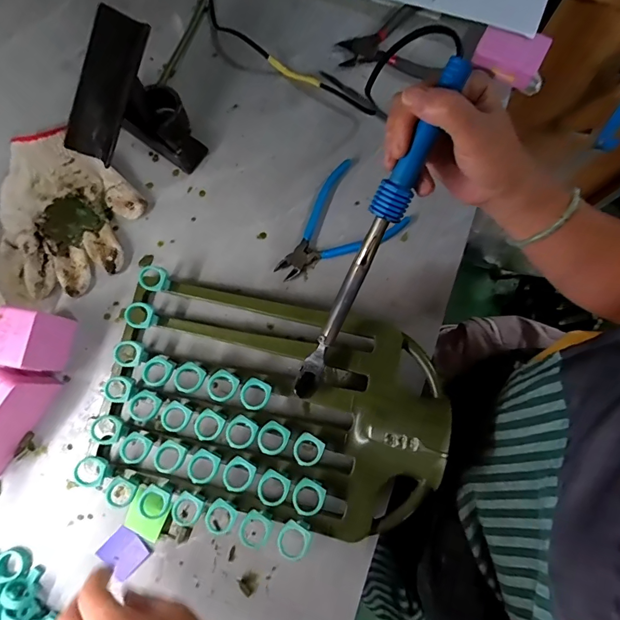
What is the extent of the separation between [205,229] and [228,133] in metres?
0.125

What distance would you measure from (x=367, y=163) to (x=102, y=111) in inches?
11.09

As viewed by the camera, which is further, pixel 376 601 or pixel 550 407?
pixel 376 601

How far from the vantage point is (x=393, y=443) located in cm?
35.4

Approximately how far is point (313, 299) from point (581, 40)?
1.806ft

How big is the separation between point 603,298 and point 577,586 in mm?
269

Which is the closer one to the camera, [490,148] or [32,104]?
[490,148]

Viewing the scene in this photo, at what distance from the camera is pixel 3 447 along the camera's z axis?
40.3cm

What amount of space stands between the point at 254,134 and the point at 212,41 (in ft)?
0.500

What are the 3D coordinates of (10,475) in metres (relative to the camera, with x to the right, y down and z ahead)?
(-0.303, 0.168, 0.414)

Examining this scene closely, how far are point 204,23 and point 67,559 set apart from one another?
628 millimetres

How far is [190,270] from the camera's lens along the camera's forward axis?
452 mm

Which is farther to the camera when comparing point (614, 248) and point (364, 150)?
point (364, 150)

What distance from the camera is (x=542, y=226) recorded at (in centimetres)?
34.1

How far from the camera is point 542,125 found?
0.737m

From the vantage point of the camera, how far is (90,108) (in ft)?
1.345

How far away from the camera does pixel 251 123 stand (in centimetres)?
48.6

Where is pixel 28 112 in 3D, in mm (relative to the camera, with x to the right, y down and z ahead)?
(-341, -239, 497)

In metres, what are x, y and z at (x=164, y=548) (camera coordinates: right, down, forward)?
(-0.140, 0.230, 0.394)

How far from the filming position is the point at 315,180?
18.45 inches

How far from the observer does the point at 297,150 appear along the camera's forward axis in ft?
1.562

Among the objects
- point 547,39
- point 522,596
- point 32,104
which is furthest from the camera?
point 32,104

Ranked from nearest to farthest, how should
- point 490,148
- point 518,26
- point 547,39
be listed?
1. point 490,148
2. point 547,39
3. point 518,26
